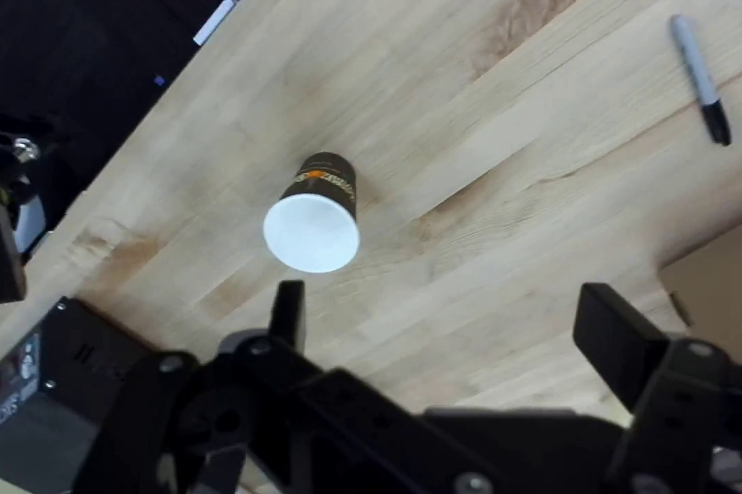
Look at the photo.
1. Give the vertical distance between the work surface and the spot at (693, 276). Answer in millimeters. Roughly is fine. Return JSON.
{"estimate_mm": 41}
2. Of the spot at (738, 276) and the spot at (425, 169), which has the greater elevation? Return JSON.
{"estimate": "spot at (738, 276)"}
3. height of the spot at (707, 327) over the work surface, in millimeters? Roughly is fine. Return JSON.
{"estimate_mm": 112}
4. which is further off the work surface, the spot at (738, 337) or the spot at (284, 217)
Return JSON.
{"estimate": "spot at (738, 337)"}
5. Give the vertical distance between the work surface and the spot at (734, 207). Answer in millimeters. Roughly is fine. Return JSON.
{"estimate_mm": 0}
